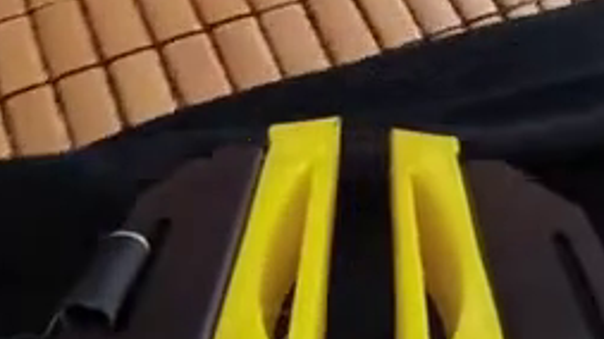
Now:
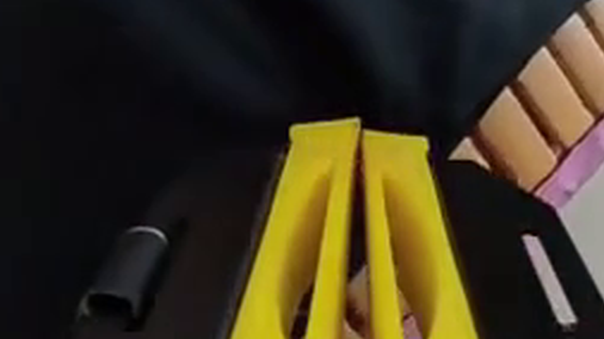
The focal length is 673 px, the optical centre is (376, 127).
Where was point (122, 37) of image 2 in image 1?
out of view
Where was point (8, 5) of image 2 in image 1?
out of view
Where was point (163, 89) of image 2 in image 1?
out of view
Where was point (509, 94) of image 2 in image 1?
out of view
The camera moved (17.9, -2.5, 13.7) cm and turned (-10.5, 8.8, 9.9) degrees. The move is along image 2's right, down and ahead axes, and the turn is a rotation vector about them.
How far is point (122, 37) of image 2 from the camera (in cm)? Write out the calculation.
In image 1: out of view, so can't triangulate
Estimated depth ≈ 20.9 cm
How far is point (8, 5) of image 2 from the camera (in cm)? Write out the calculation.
In image 1: out of view, so can't triangulate
Estimated depth ≈ 19.9 cm
